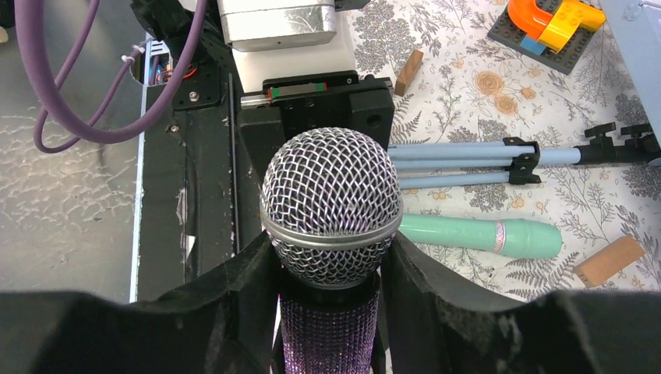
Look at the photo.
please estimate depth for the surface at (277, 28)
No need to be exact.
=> about 0.13 m
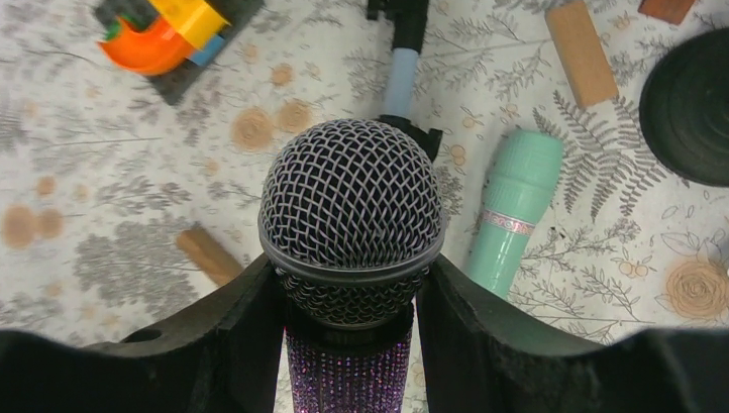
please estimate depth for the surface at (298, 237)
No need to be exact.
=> about 0.10 m
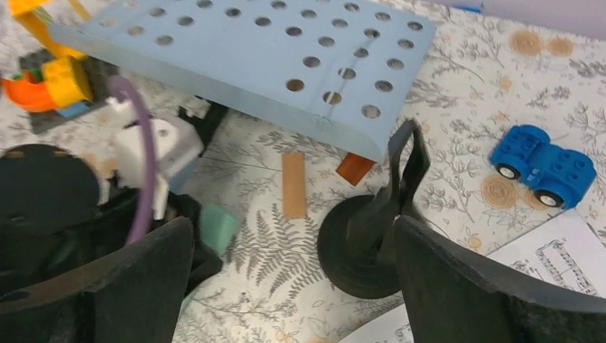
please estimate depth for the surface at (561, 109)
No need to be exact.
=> about 0.46 m
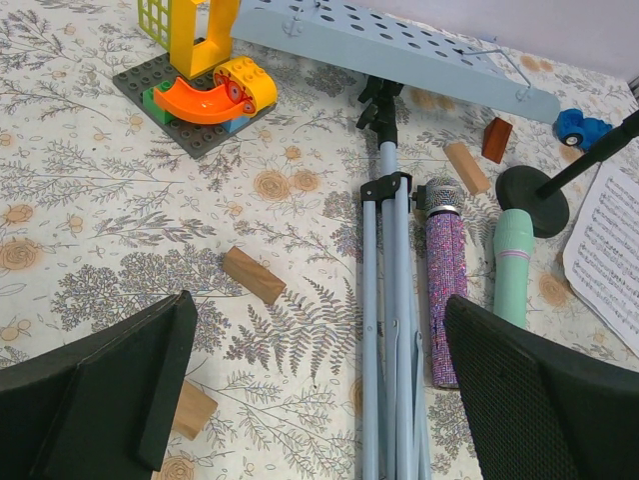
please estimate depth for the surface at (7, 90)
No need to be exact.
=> about 0.42 m
